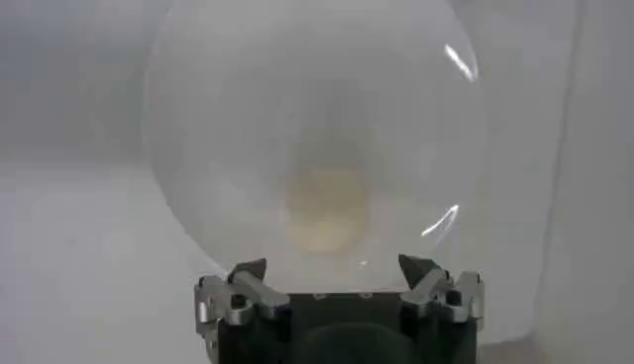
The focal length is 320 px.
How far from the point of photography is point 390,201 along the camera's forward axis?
12.79 inches

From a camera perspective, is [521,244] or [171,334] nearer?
[171,334]

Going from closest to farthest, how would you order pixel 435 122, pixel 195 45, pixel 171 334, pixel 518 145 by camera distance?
1. pixel 195 45
2. pixel 171 334
3. pixel 435 122
4. pixel 518 145

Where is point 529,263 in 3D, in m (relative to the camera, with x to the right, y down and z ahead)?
(0.254, 0.093, 0.386)

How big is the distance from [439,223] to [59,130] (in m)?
0.352

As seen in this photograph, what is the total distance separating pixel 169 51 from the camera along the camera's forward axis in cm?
24.9

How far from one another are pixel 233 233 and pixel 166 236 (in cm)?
5.5

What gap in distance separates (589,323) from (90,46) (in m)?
0.573

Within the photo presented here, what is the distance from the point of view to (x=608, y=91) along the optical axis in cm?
37.1

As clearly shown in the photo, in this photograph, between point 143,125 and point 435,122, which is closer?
point 143,125

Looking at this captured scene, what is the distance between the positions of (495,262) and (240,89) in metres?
0.336

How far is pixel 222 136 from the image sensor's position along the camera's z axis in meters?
0.274

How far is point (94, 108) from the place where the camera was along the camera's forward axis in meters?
0.252

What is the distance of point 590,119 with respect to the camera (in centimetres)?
37.1

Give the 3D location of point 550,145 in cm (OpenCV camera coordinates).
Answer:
(27.3, -4.8, 37.7)

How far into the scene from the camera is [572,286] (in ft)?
1.257

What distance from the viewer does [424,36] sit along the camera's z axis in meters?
0.303

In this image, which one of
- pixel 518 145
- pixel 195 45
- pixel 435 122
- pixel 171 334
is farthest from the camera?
pixel 518 145

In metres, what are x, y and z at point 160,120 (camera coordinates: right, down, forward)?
(-0.126, -0.053, 0.255)

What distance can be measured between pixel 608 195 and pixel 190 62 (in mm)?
465

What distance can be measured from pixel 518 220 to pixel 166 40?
40.3cm

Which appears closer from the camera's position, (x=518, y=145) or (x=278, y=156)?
(x=278, y=156)

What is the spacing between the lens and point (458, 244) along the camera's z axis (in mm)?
355
